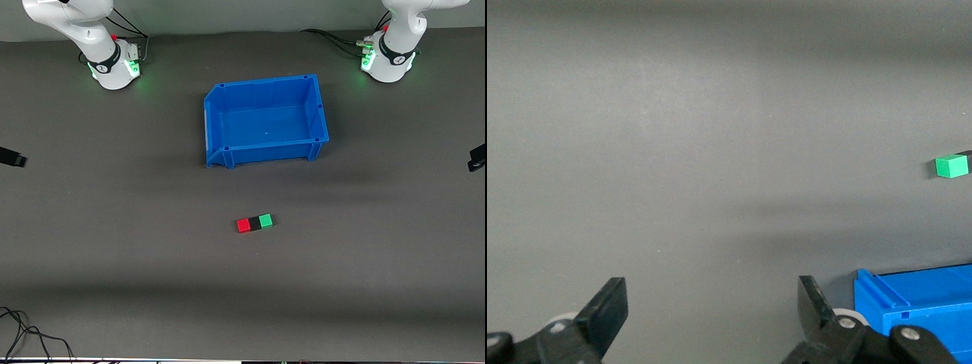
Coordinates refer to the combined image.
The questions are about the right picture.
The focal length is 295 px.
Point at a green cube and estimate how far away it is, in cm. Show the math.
Position in the image: (951, 165)
Endpoints: (951, 154), (952, 178)
Apparent span = √((952 - 951)² + (178 - 154)²) = 24 px
Actual span ≈ 4.3 cm
Distance = focal length × actual span / apparent span = 295 × 4.3 / 24 = 52.9 cm
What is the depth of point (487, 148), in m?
0.536
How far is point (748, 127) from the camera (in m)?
0.547
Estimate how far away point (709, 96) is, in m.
0.535
